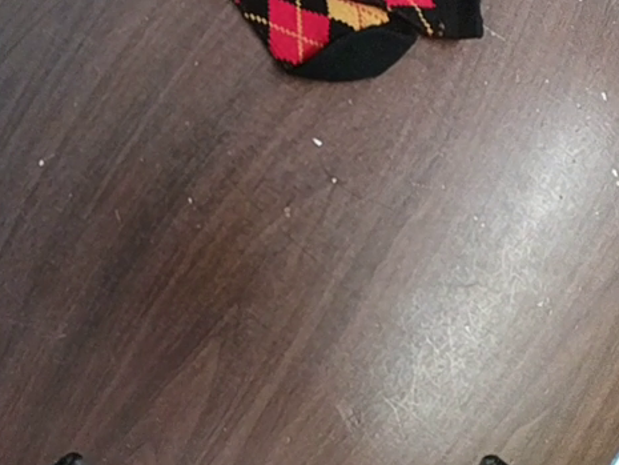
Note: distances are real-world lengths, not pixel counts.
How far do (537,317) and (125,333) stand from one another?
0.229 meters

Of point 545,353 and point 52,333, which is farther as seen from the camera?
point 545,353

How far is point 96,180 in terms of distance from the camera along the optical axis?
21.9 centimetres

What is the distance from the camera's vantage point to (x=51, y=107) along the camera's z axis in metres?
0.218

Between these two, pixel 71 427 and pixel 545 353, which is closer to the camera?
pixel 71 427

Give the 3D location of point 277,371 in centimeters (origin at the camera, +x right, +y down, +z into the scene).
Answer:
(-1.6, 7.1, 22.2)

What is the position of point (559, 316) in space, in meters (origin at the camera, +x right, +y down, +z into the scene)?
(0.149, 0.047, 0.235)

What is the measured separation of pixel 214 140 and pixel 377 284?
0.365 ft

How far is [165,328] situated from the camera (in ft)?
0.717

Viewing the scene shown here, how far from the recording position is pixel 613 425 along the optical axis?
237mm

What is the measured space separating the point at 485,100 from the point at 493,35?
0.148 ft

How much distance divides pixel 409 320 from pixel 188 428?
13.1 centimetres

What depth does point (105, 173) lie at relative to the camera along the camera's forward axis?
21.9 centimetres

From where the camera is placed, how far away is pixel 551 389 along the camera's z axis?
9.20 inches

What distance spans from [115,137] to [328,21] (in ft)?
0.426

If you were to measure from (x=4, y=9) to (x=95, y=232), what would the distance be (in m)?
0.166

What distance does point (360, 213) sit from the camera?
22.8 centimetres

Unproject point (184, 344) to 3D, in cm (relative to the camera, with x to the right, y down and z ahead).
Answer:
(-6.4, 5.7, 21.9)

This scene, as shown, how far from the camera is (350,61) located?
22.0 cm

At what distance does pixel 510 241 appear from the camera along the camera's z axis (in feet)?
0.769
